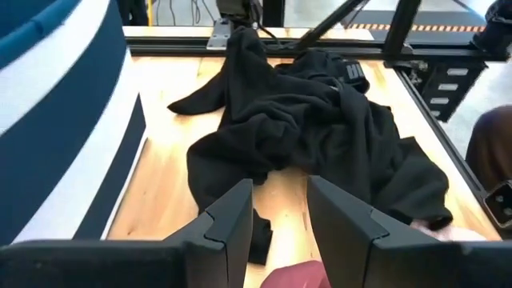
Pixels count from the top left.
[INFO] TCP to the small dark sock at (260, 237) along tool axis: 6 in.
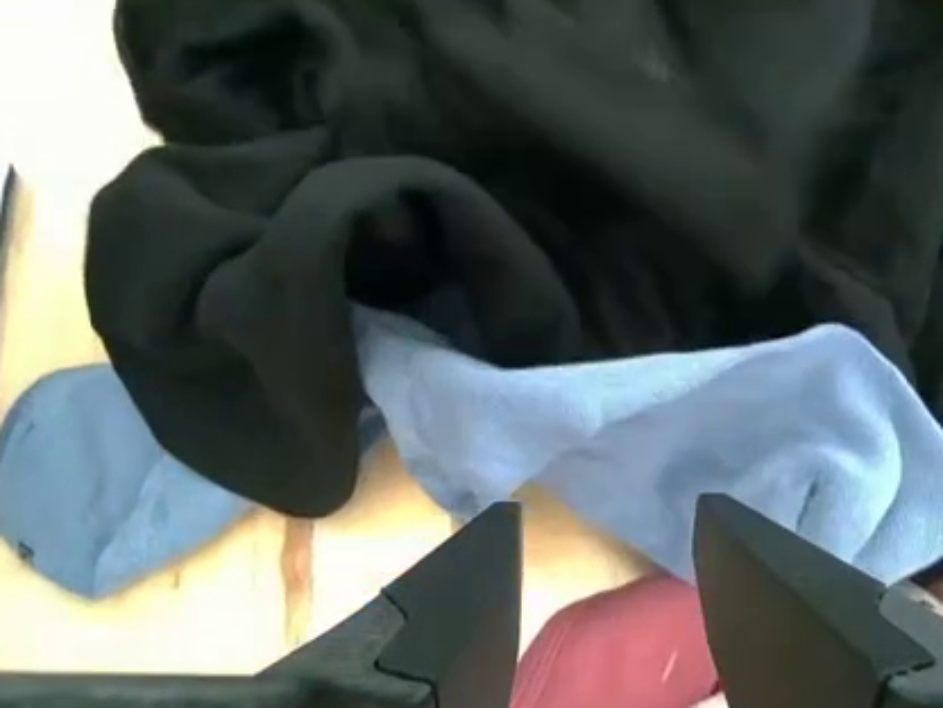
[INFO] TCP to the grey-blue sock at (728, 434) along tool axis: 3 in.
